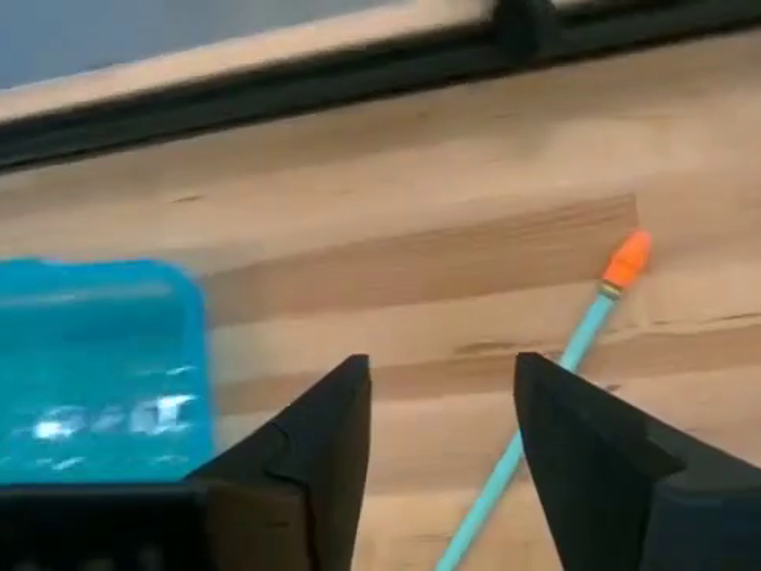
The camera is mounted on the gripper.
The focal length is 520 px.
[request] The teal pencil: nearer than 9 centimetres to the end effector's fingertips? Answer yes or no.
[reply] No.
